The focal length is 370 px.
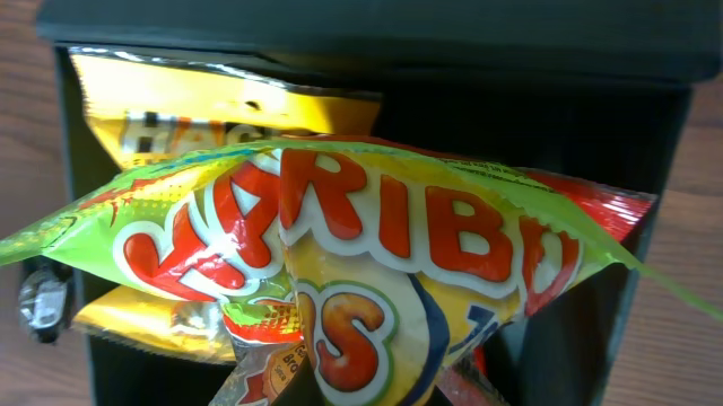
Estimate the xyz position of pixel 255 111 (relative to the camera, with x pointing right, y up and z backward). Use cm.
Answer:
(-4.1, 3.6, -14.6)

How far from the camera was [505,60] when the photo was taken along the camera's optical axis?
0.319ft

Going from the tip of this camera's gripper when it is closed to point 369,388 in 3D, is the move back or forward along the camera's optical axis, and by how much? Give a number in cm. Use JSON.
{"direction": "back", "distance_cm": 3.8}

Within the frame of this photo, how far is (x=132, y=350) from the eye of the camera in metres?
0.17

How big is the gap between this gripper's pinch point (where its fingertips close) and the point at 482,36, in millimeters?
85

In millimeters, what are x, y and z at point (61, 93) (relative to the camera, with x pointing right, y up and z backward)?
(-105, 38, -128)

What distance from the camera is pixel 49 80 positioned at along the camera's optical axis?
0.722 feet

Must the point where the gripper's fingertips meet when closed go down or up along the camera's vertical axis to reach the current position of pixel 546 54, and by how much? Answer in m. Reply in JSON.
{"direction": "up", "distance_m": 0.073}

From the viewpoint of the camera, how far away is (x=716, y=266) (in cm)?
16.6

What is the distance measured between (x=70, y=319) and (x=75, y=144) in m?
0.19

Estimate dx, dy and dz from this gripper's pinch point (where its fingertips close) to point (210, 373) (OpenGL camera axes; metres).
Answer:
(-0.086, -0.066, -0.118)

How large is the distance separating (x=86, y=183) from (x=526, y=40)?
15.7 centimetres

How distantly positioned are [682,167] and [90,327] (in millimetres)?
263

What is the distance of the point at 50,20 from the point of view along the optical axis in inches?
4.70

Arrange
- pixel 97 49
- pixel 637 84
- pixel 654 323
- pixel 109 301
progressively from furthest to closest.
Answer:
pixel 654 323 → pixel 109 301 → pixel 97 49 → pixel 637 84

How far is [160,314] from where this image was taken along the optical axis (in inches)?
5.97

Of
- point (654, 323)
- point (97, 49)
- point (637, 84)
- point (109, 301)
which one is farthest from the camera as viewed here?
point (654, 323)

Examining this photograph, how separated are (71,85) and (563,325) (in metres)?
0.20

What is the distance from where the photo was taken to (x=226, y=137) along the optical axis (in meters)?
0.15

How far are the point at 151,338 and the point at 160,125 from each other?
0.09 metres

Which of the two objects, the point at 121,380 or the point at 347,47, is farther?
the point at 121,380

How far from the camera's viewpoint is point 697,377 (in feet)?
0.59

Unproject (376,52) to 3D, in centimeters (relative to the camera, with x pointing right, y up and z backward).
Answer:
(0.5, 4.2, -10.4)

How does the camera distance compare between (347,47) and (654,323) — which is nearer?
(347,47)

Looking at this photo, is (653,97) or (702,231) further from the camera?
(702,231)

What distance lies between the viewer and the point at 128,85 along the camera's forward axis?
132mm

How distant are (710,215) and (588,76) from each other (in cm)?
12.4
